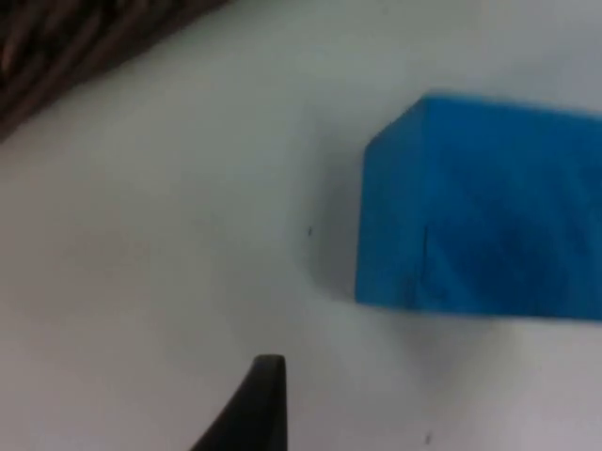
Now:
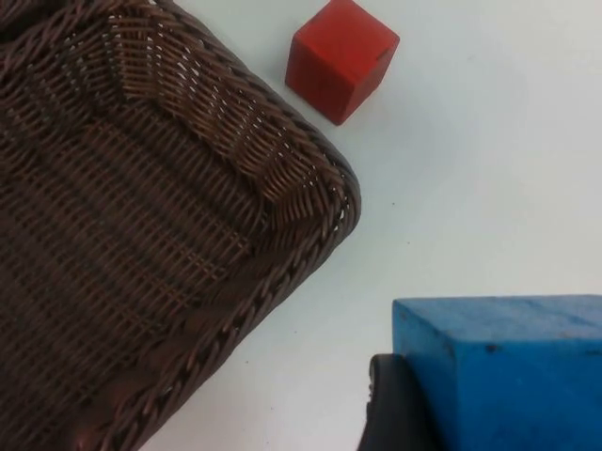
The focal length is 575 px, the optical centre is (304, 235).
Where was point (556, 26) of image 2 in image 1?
out of view
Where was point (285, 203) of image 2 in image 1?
out of view
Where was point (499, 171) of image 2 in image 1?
out of view
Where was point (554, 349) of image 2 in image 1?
moved
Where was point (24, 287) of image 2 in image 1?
out of view
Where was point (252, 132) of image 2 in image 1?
out of view
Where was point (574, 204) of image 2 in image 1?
out of view
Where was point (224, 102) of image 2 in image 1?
out of view
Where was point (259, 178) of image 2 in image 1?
out of view
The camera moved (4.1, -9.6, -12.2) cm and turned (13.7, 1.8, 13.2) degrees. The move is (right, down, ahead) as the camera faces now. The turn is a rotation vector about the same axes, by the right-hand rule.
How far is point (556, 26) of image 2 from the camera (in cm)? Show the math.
Match in image 1: out of view, so can't triangulate
Estimated depth ≈ 45.4 cm
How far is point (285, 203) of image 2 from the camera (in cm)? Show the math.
Match in image 1: out of view, so can't triangulate
Estimated depth ≈ 33.3 cm
